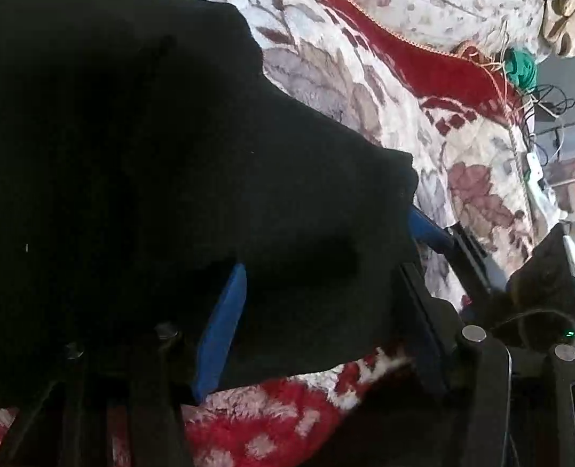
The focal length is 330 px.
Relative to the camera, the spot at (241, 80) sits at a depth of 11 centimeters.
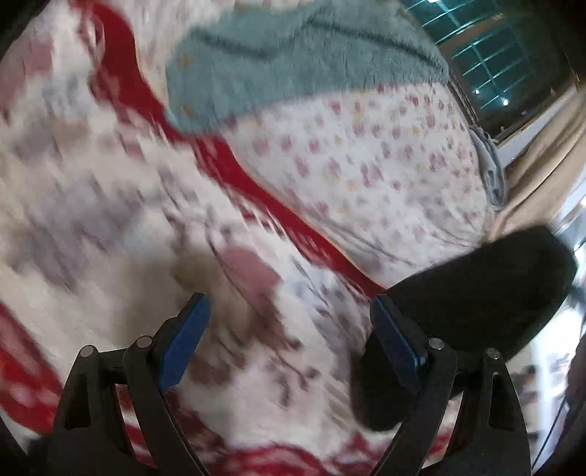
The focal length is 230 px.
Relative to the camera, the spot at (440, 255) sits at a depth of 63 centimeters.
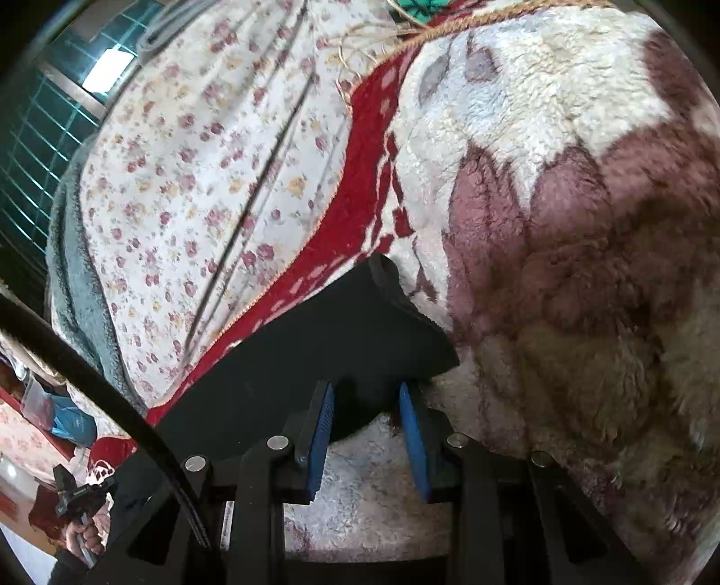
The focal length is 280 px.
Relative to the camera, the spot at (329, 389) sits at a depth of 11 centimeters.
